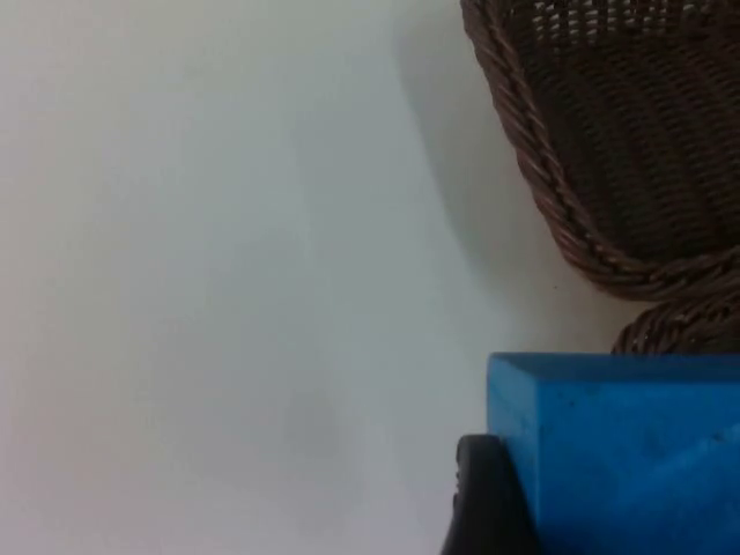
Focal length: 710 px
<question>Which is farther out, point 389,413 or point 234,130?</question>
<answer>point 234,130</answer>
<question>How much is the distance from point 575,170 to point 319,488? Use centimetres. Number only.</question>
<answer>20.4</answer>
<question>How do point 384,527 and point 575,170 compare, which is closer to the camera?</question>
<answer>point 384,527</answer>
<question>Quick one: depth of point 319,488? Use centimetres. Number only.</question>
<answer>31.9</answer>
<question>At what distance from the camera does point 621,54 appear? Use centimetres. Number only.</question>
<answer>39.9</answer>
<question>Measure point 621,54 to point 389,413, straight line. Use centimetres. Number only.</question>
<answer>23.9</answer>
